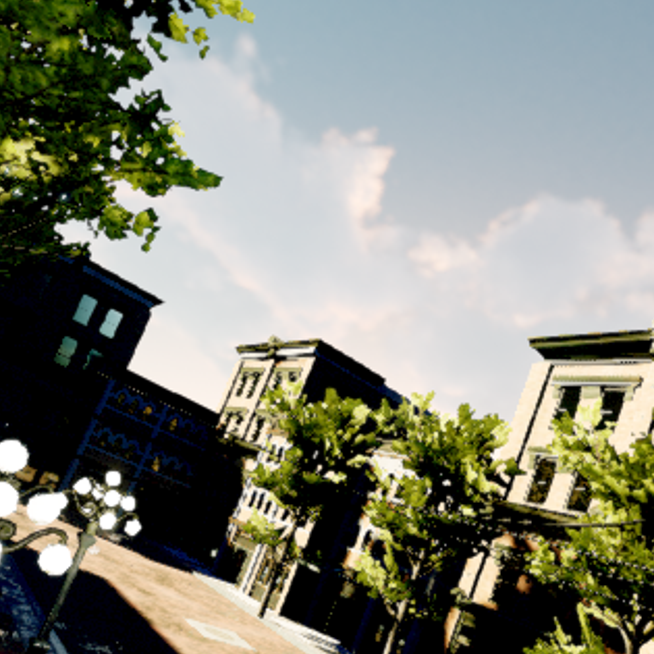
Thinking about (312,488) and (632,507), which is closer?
(632,507)

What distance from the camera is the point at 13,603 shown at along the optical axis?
1419 cm

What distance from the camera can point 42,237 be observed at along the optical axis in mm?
5698

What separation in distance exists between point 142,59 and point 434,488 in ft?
63.8

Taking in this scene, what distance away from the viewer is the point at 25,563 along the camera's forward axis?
1969cm

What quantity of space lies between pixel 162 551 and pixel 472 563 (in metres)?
20.4

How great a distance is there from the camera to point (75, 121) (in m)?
5.20

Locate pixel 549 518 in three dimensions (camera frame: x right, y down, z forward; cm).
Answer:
(795, 700, 2316)

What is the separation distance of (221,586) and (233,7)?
2957 cm

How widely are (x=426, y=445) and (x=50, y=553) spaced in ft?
62.3

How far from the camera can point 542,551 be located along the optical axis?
53.1 ft

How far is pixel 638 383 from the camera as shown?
77.6ft

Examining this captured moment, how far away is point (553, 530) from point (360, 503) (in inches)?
421

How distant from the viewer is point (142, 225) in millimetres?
5712

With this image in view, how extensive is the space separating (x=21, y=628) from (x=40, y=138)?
11272 mm

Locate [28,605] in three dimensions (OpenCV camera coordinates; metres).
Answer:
(-7.01, 6.57, 14.50)

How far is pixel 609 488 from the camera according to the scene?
16.4 meters

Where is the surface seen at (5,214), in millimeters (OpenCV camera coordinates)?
(-2694, -873, 5723)

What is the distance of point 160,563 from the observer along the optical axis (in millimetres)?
32634
